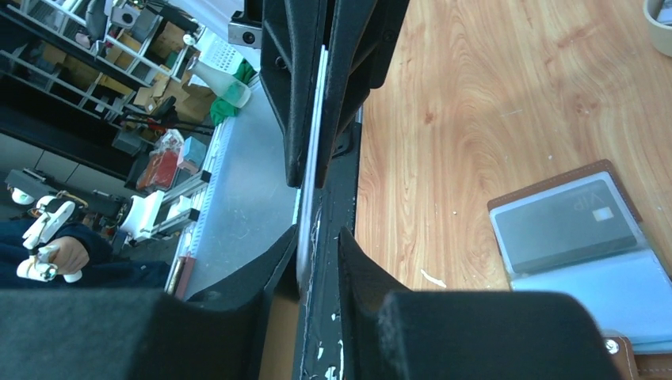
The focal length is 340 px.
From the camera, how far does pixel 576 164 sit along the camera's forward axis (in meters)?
0.298

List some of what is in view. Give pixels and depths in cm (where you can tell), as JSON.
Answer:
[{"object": "dark grey card", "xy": [567, 226], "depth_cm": 26.9}, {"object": "pale bluish-grey lining pocket", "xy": [590, 293], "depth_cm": 24.2}, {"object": "metal snap", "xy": [610, 344]}]

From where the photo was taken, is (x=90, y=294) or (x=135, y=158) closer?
(x=90, y=294)

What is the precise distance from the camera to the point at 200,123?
3.484m

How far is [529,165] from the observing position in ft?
1.072

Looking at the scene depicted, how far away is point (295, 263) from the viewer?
0.113 m

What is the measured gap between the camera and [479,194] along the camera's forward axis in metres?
0.351

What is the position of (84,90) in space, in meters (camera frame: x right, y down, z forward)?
(-3.077, -1.207, 4.179)

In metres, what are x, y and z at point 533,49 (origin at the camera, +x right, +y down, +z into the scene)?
(0.225, -0.155, 0.378)

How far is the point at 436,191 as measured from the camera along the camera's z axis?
1.281 ft

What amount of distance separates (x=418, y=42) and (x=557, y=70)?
230 millimetres

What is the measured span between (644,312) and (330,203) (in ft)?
1.181

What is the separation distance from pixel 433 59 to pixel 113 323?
1.714 ft

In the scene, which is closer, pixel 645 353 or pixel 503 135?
pixel 645 353

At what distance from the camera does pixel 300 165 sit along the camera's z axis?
0.344ft

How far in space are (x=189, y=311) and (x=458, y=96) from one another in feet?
1.444

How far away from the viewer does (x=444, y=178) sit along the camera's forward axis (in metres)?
0.389

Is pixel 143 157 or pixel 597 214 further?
pixel 143 157
